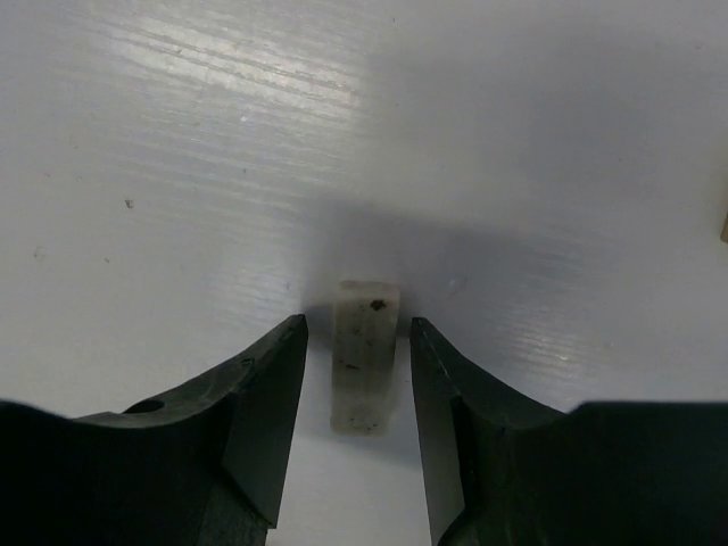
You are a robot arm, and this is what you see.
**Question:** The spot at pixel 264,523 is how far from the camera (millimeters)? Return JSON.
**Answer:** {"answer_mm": 96}

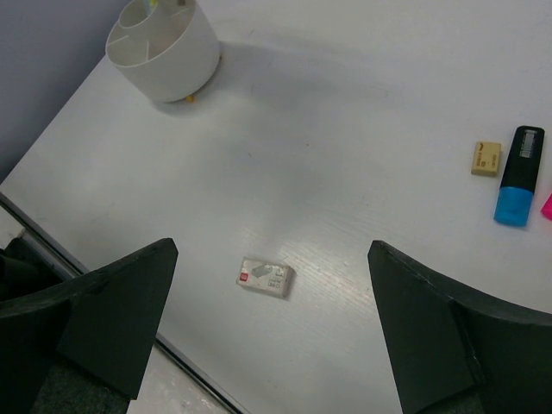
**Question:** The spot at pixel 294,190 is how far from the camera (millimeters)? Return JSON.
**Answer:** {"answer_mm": 400}

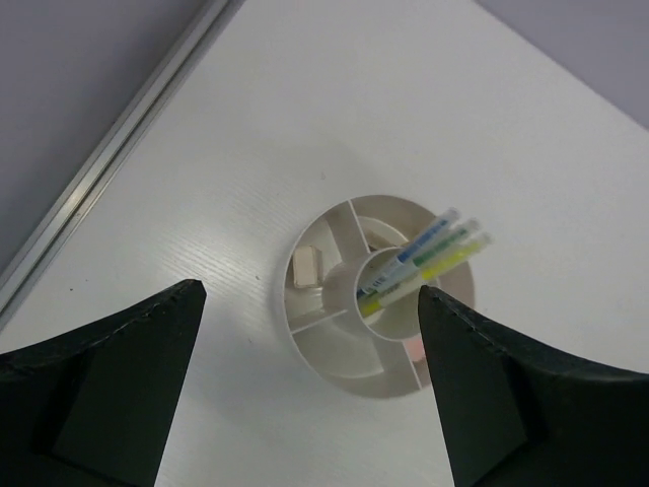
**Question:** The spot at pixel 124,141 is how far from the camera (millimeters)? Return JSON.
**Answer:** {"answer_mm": 356}

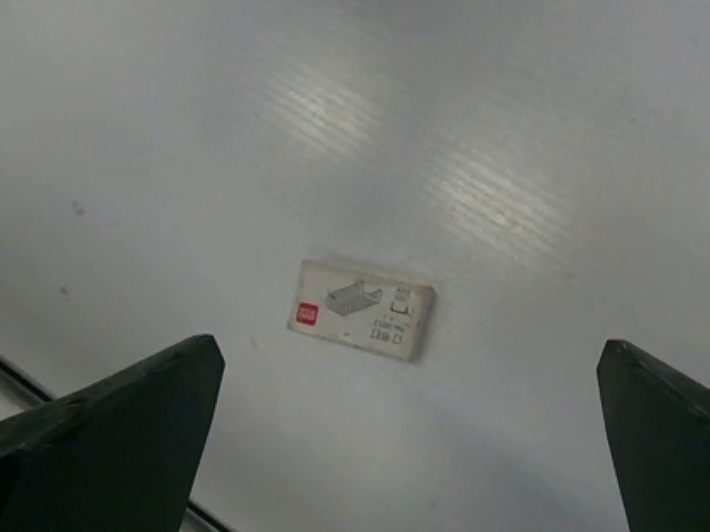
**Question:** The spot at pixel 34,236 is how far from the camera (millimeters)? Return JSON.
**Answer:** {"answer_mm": 345}

